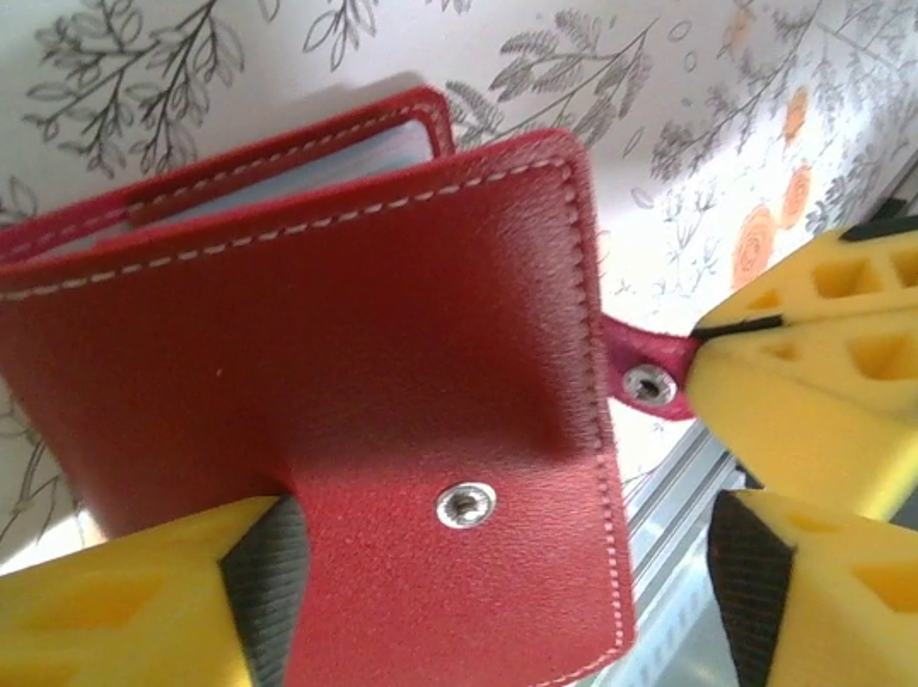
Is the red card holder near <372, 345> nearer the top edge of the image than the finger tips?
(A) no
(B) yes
B
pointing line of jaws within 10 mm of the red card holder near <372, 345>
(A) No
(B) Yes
A
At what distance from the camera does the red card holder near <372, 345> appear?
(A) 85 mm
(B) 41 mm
A
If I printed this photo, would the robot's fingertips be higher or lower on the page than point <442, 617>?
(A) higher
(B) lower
A
